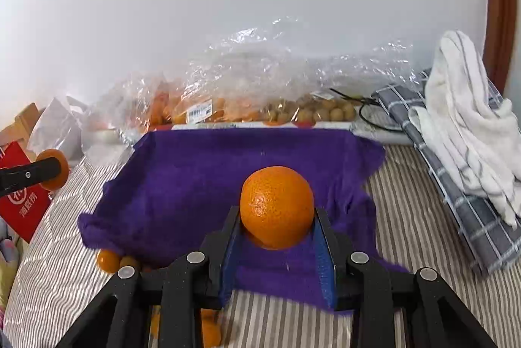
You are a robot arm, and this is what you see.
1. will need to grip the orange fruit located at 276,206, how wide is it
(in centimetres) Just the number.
3.4
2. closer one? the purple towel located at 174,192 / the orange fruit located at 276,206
orange fruit
